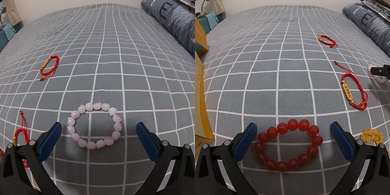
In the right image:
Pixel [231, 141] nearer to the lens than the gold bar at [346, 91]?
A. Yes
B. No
A
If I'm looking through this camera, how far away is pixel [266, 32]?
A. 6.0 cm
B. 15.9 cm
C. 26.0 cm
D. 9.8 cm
C
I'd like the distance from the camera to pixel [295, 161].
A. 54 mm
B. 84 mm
B
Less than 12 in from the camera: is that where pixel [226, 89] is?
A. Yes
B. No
A
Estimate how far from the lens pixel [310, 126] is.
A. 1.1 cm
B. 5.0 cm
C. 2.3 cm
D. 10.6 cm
D
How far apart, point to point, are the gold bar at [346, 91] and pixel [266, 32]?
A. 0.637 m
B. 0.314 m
B
